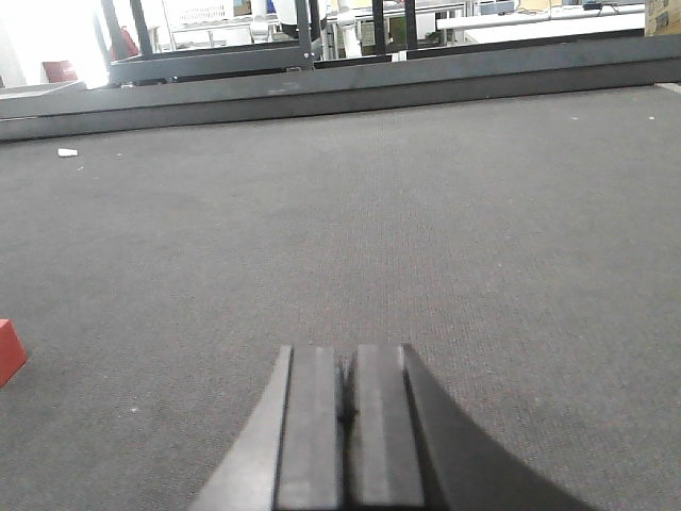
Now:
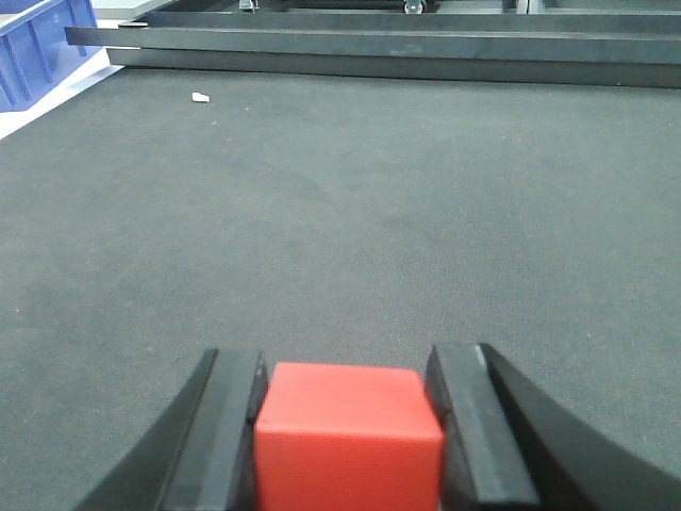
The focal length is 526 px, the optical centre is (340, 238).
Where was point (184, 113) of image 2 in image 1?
[48, 166]
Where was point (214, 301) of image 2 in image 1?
[60, 308]
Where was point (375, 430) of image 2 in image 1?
out of view
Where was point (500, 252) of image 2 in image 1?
[397, 219]
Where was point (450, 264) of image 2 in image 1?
[345, 235]
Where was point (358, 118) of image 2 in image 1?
[240, 147]
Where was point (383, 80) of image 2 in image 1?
[266, 120]
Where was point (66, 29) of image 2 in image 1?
out of view
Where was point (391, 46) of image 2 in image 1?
[268, 85]
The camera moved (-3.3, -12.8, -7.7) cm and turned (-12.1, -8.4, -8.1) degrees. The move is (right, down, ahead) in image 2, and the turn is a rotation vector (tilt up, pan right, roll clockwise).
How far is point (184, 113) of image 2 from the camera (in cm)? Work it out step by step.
Same point in image 1: (48, 166)
Lens distortion: small
Corrected for the turn = (48, 166) rotated by (12.1, 8.4, 8.1) degrees = (149, 21)
Disparity in y = 21 - 113 = -92 px
Pixels from centre = 21 - 238 = -217 px
Depth = (focal length × move down - pixels from centre × move ahead) / disparity = (526 × (-12.8) - (-217) × (-7.7)) / (-92) = (-6732.8 - 1670.9) / (-92) = -8403.7 / (-92) = 91.3 cm
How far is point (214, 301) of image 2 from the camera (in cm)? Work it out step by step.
Same point in image 1: (60, 308)
Lens distortion: small
Corrected for the turn = (60, 308) rotated by (12.1, 8.4, 8.1) degrees = (153, 163)
Disparity in y = 163 - 301 = -138 px
Pixels from centre = 163 - 238 = -75 px
Depth = (focal length × move down - pixels from centre × move ahead) / disparity = (526 × (-12.8) - (-75) × (-7.7)) / (-138) = (-6732.8 - 577.5) / (-138) = -7310.3 / (-138) = 53.0 cm
